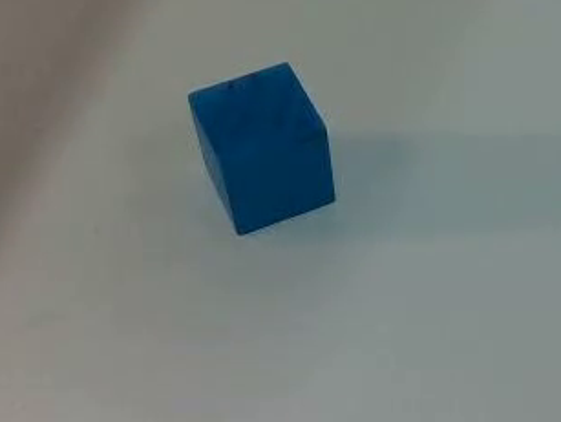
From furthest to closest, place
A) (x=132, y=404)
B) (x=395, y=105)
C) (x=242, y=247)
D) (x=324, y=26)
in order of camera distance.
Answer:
(x=324, y=26) > (x=395, y=105) > (x=242, y=247) > (x=132, y=404)

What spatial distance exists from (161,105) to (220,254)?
0.355 feet

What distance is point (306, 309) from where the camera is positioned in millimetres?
480

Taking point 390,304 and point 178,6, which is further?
point 178,6

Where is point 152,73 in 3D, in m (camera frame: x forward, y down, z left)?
(0.594, -0.072, 0.067)

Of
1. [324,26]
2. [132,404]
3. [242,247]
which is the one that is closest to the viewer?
[132,404]

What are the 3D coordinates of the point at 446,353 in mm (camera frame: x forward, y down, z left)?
(456, 59, -69)

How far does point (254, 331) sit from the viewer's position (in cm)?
47.6

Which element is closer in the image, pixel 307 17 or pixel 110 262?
pixel 110 262

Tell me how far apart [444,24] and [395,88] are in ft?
0.184

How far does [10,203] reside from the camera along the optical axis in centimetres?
54.3

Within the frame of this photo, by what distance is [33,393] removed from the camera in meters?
0.469

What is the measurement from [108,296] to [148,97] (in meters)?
0.128

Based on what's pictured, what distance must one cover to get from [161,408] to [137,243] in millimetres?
90

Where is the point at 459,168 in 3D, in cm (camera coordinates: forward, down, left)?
(52.4, -2.0, -8.5)

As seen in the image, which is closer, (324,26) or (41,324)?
(41,324)

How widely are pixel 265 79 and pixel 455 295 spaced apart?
0.130 m

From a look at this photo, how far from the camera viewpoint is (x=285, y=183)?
1.630 feet

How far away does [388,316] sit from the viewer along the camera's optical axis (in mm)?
472

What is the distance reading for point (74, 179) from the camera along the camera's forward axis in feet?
1.798

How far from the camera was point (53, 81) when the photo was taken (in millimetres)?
599

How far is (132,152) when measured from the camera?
0.557 m

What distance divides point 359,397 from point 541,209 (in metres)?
0.128
